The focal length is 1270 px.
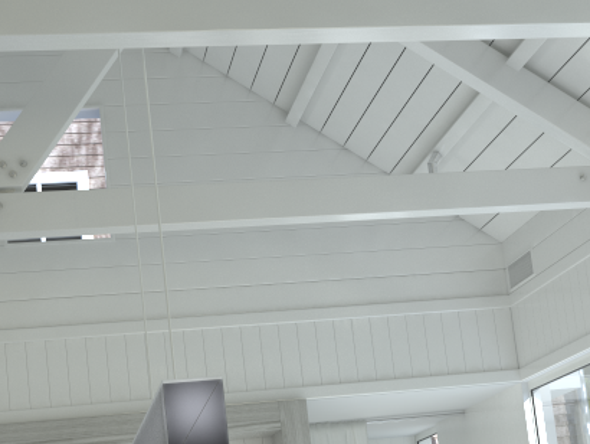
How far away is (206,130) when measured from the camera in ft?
30.8

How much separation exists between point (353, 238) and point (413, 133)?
981 millimetres

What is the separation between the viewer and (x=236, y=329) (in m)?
8.99

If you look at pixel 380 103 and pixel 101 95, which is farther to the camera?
pixel 101 95

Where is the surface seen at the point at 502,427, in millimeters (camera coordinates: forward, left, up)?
(9671, -1608, -1578)

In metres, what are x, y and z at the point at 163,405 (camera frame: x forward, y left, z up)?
(4.16, 0.44, -0.61)

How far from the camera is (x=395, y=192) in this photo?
7.01 metres

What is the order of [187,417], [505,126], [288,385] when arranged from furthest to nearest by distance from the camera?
[288,385] → [505,126] → [187,417]

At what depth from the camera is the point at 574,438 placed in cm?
853

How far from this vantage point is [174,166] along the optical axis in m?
9.25

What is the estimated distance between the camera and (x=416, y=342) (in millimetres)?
9213

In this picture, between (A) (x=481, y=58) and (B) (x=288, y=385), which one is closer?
(A) (x=481, y=58)

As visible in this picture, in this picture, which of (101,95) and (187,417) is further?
(101,95)

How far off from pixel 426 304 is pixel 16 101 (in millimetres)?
3265

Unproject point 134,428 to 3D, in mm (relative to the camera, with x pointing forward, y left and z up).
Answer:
(8567, 1096, -1405)

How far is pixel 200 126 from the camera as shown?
9.38m

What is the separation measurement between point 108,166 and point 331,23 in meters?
4.77

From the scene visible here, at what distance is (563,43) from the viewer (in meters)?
7.06

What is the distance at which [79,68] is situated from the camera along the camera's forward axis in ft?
22.6

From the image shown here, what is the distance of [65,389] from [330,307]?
197 centimetres

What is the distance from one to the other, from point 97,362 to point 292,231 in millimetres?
1708

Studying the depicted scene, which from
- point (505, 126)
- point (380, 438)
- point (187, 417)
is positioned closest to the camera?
point (187, 417)

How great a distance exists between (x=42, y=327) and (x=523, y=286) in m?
3.42
